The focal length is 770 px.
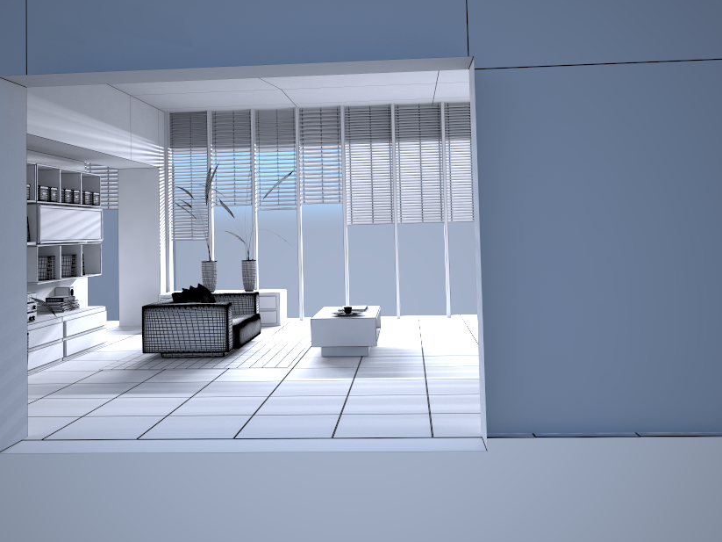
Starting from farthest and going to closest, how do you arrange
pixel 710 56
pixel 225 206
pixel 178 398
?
pixel 225 206
pixel 178 398
pixel 710 56

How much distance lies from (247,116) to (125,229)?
2407 millimetres

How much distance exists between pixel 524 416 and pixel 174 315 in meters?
4.19

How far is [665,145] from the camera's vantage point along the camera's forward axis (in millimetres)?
4650

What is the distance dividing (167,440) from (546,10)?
3514mm

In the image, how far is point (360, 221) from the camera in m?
11.1

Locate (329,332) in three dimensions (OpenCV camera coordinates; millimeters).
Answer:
(-313, 602, 7747)

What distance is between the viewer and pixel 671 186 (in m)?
4.66

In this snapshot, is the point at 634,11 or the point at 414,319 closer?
the point at 634,11

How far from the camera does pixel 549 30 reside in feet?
15.3

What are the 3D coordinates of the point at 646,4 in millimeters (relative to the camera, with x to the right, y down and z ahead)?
(1750, -1620, 4611)

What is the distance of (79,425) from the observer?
5.24m

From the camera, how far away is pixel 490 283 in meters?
4.76

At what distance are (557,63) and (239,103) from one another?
6600 millimetres

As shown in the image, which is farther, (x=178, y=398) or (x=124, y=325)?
(x=124, y=325)

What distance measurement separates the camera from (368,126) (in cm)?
1101

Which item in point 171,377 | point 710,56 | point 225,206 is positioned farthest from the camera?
point 225,206

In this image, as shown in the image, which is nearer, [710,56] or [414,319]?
[710,56]

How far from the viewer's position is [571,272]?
473 centimetres

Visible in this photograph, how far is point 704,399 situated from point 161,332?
512 centimetres

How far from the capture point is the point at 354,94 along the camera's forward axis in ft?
33.0

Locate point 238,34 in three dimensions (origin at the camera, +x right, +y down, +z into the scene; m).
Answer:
(-0.78, -1.49, 4.77)

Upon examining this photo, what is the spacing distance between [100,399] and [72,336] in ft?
7.82
